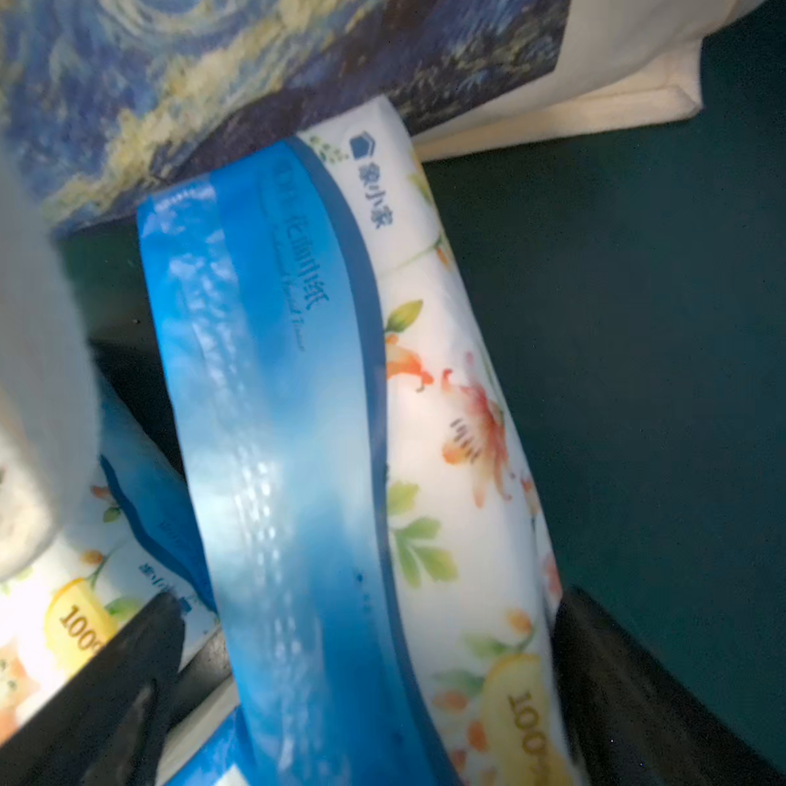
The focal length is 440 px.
what correction lines the end effector up with the tissue pack near x=307, y=408? horizontal and vertical
Answer in centimeters.
1.0 left; 4.5 up
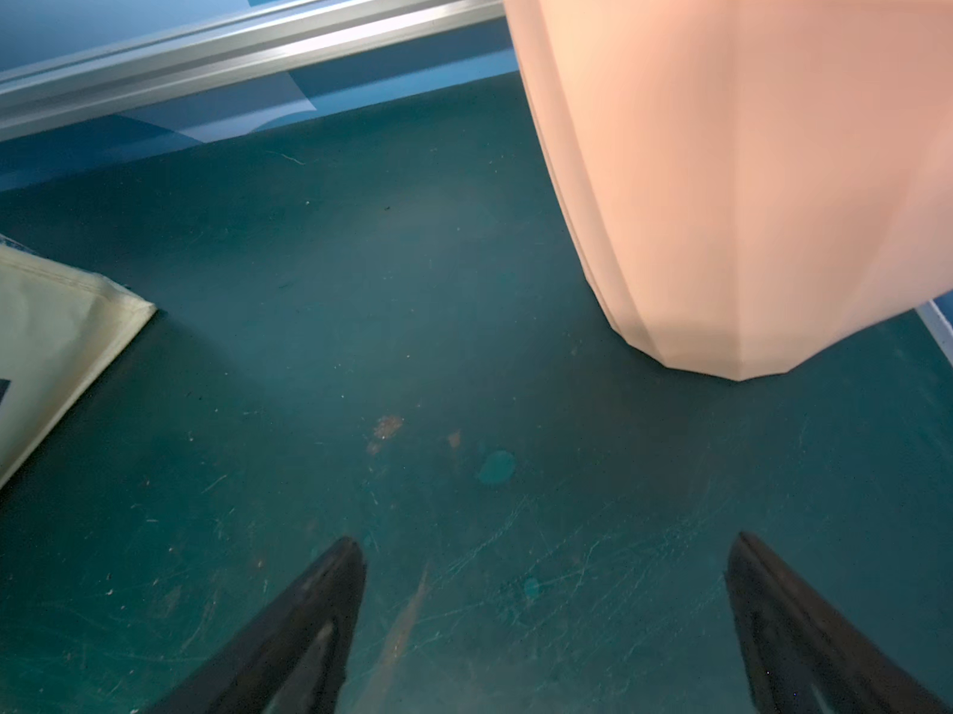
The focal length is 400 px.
what correction lines the end effector up with the beige faceted flowerpot near x=769, y=182? horizontal and vertical
Answer in centimeters.
5.3 right; 7.7 up
